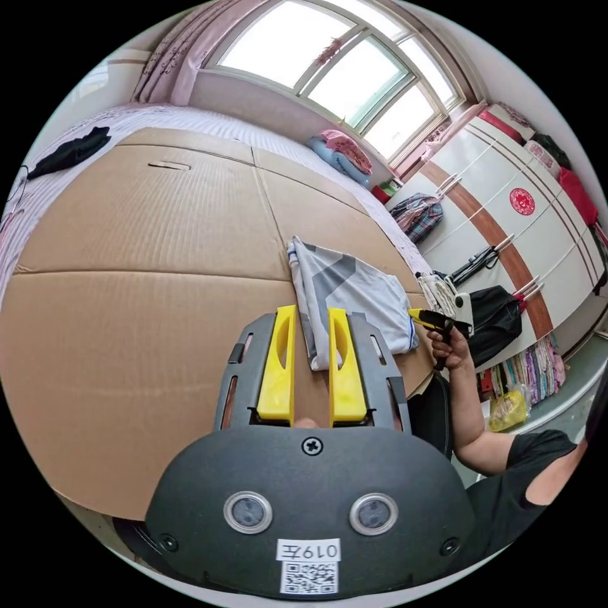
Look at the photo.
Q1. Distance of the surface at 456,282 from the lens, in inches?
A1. about 86.5in

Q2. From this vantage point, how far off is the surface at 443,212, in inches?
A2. about 89.4in

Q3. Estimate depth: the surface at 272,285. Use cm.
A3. about 39.6cm

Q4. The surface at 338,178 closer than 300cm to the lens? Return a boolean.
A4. true

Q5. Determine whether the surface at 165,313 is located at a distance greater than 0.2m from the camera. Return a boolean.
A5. true

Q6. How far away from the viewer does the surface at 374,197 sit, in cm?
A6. about 223.4cm

